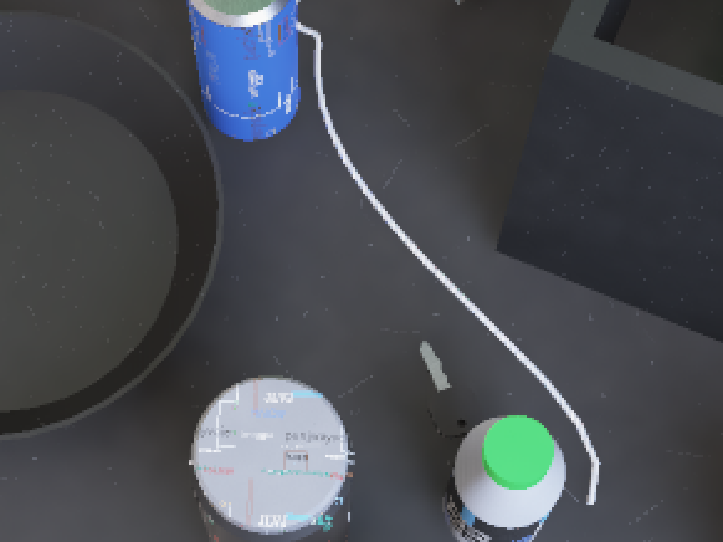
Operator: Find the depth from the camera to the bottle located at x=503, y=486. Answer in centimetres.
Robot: 71.4
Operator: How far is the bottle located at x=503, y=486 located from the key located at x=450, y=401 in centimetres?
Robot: 12.1
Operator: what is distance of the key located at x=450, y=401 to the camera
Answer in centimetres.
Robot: 83.0
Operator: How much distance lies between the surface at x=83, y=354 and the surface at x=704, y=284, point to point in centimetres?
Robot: 31.4
